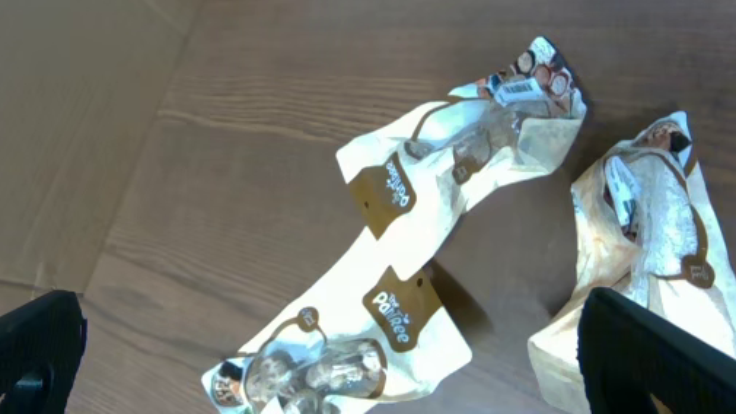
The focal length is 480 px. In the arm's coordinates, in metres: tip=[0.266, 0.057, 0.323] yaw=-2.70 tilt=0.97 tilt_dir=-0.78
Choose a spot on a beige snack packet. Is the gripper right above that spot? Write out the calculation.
Beige snack packet: pixel (486, 139)
Where the gripper would land: (494, 358)
Error right in the image ≈ 0.021 m
Error up in the image ≈ 0.171 m
Image right, in the arm's axes = (cos(yaw), sin(yaw)) = (cos(-2.70), sin(-2.70)) = (-0.904, -0.427)
Image up, in the arm's axes = (-sin(yaw), cos(yaw)) = (0.427, -0.904)
Move = error right × image right + error up × image up = 0.021 × (-0.904, -0.427) + 0.171 × (0.427, -0.904) = (0.054, -0.164) m
Goal = tip + move = (0.266, 0.057) + (0.054, -0.164) = (0.320, -0.107) m
Distance to move = √(0.054² + (-0.164)²) = 0.173 m
Lined up (within 0.02 m)? 0.173 ≥ 0.02, so no
